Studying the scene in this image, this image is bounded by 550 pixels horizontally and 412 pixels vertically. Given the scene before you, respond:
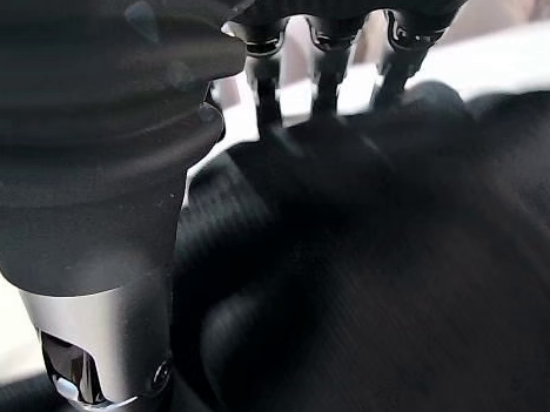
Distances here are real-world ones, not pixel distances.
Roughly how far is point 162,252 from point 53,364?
29mm

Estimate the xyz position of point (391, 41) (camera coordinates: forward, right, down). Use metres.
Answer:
(0.136, 0.041, -0.057)

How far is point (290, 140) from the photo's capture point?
0.406 ft

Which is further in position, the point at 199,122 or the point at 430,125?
the point at 430,125

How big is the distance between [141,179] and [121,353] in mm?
34

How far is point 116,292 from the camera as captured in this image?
2.43 inches

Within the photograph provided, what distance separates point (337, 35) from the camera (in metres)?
0.137

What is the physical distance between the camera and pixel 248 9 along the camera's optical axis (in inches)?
4.04

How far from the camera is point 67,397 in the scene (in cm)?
6.7

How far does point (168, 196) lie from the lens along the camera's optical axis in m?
0.062

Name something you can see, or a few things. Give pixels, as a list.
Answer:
- crumpled black garment (415,306)

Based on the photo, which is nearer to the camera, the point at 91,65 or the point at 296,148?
the point at 91,65

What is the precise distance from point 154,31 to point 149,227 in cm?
2.9

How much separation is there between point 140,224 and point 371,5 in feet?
0.263

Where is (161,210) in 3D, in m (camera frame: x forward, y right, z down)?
(0.062, -0.019, 0.001)

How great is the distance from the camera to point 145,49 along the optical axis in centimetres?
5.0

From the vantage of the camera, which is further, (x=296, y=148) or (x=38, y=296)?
(x=296, y=148)

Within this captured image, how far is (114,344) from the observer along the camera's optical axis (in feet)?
0.213
